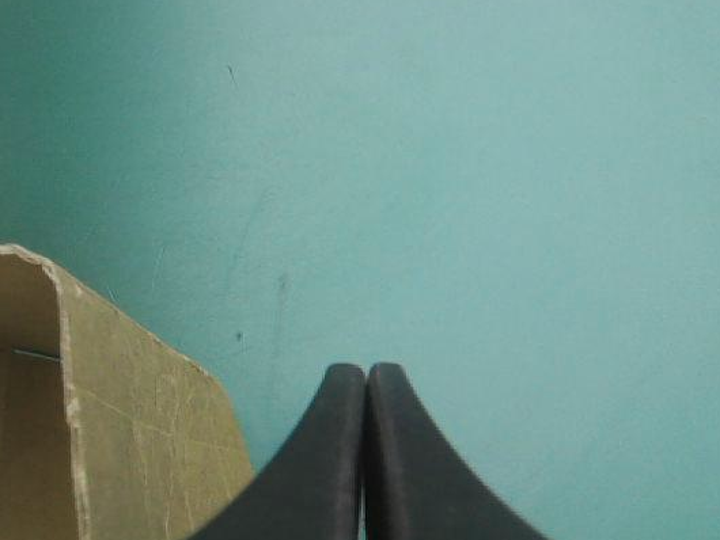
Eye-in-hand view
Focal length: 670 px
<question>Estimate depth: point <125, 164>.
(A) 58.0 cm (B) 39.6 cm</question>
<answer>(B) 39.6 cm</answer>
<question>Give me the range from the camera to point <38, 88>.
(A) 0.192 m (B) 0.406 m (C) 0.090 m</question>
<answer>(B) 0.406 m</answer>
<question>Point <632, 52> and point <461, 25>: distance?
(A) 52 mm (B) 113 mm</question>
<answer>(B) 113 mm</answer>
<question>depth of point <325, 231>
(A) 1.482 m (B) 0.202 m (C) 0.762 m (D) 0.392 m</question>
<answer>(D) 0.392 m</answer>
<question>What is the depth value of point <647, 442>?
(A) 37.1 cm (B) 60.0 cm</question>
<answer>(A) 37.1 cm</answer>
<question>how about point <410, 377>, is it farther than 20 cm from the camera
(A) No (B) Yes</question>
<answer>(B) Yes</answer>
